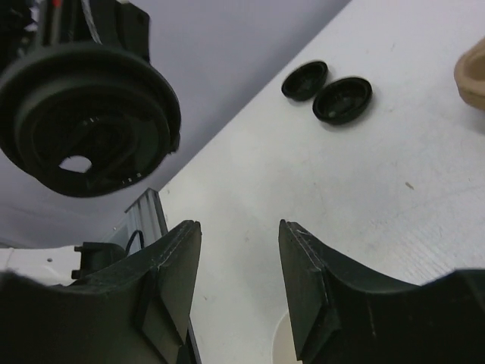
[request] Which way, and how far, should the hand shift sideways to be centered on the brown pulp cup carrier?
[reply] It comes to 0.238 meters to the right.
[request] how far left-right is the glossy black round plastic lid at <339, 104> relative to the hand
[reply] Roughly 0.160 meters to the right for the glossy black round plastic lid at <339, 104>.
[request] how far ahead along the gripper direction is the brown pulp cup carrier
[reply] 0.202 meters forward.
